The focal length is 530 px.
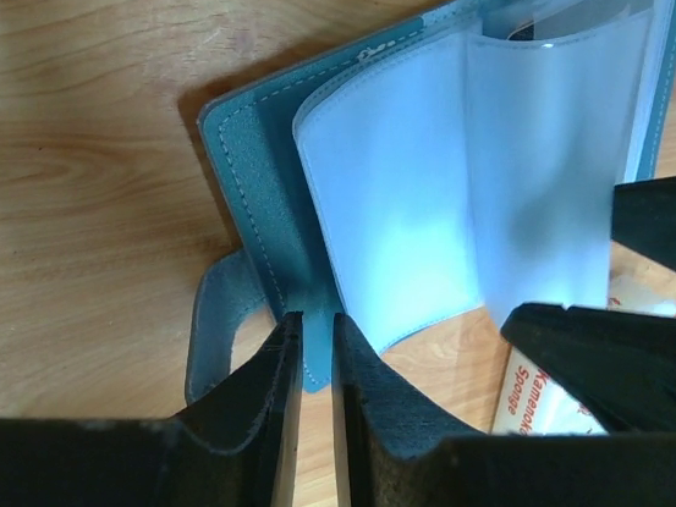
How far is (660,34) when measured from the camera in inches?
6.46

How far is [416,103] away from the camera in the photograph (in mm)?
130

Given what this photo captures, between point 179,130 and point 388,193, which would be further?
point 388,193

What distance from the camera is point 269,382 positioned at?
9.2 centimetres

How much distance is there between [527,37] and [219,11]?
75mm

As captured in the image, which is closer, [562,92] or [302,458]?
[562,92]

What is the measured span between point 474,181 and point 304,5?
67 mm

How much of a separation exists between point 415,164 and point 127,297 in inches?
3.18

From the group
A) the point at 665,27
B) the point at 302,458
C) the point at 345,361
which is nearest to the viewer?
the point at 345,361

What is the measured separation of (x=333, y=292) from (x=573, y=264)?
0.233 ft

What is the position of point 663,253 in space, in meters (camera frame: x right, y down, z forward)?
(0.093, 0.000, 0.154)

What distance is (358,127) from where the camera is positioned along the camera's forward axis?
0.406 feet

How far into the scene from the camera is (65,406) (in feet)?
0.452

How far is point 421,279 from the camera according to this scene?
0.161 m

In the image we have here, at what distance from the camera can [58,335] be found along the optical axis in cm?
12.7

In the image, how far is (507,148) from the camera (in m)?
0.137

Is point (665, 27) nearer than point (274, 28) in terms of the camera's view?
No

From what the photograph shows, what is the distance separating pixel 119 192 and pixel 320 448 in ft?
0.441

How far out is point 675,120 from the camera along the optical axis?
206mm

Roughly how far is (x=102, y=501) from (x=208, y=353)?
0.324ft

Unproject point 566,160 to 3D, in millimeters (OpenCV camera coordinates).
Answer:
(58, -24, 137)

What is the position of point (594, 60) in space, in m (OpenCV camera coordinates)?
(0.061, -0.046, 0.127)

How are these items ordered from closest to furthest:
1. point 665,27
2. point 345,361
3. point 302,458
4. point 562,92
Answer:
point 345,361 < point 562,92 < point 665,27 < point 302,458
